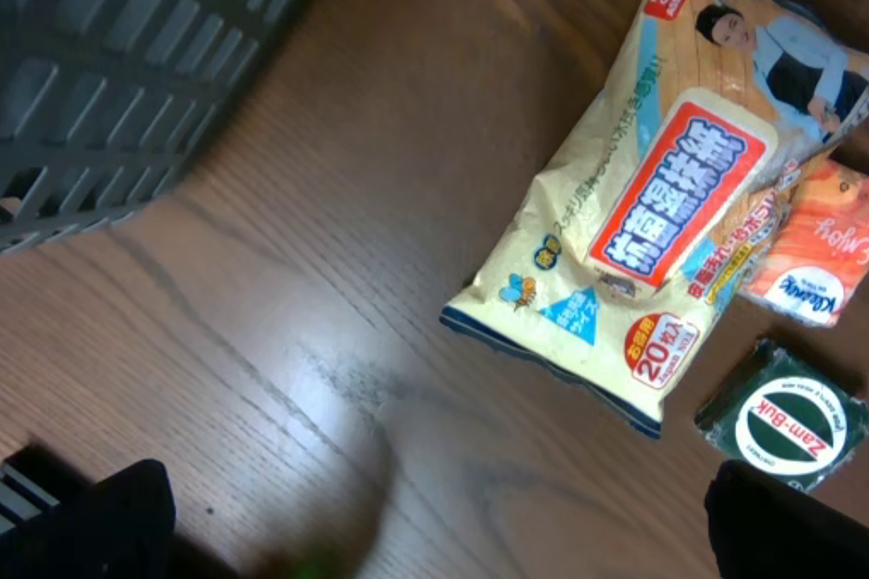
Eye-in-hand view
> Looking at the picture, what's the actual width of the packet seen at column 849, row 212 in inches? Round it.
Around 2 inches, I'd say.
